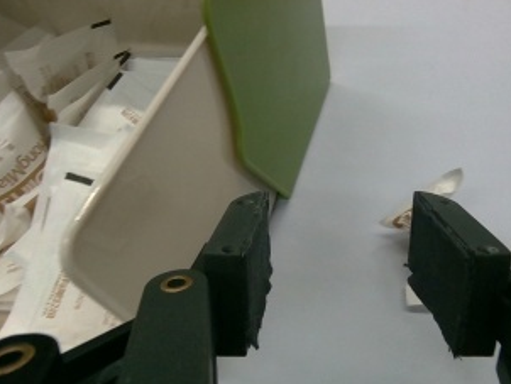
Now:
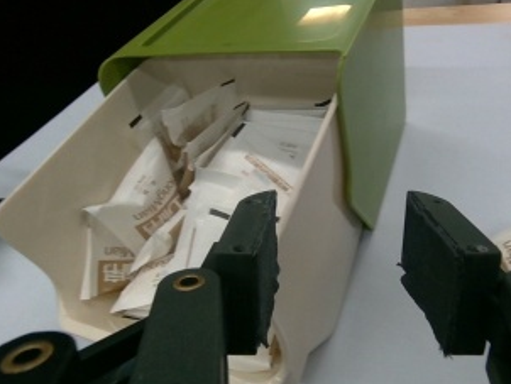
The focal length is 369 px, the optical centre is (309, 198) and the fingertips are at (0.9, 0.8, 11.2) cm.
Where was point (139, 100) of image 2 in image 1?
out of view
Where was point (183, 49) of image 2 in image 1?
out of view
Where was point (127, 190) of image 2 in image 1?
out of view
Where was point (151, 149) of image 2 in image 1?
[7, 107]
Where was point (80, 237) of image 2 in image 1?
out of view
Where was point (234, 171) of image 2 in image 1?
[107, 129]
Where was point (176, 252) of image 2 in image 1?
[30, 229]
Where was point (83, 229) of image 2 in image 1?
out of view
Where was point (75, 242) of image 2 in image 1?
out of view
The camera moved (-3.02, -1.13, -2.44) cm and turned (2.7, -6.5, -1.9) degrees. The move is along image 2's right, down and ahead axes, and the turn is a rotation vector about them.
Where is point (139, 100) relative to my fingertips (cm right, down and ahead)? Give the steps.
Same point in image 1: out of view, so can't triangulate
Depth: about 21.9 cm
Right of the camera = (x - centre x) * depth / focal length = (139 - 309) * 21.9 / 369 = -10.1 cm
Down from the camera = (y - centre y) * depth / focal length = (100 - 198) * 21.9 / 369 = -5.8 cm
From the fingertips = (right, down, depth) - fingertips = (-10.1, -5.8, 21.9) - (0.9, 0.8, 11.2) = (-11.0, -6.6, 10.7) cm
Between the fingers? no
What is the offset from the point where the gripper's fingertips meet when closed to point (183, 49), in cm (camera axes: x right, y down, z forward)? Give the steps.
Same point in image 1: out of view, so can't triangulate
Depth: about 19.4 cm
Right of the camera = (x - centre x) * depth / focal length = (183 - 309) * 19.4 / 369 = -6.6 cm
Down from the camera = (y - centre y) * depth / focal length = (49 - 198) * 19.4 / 369 = -7.8 cm
From the fingertips = (right, down, depth) - fingertips = (-6.6, -7.8, 19.4) - (0.9, 0.8, 11.2) = (-7.5, -8.6, 8.2) cm
Between the fingers? no
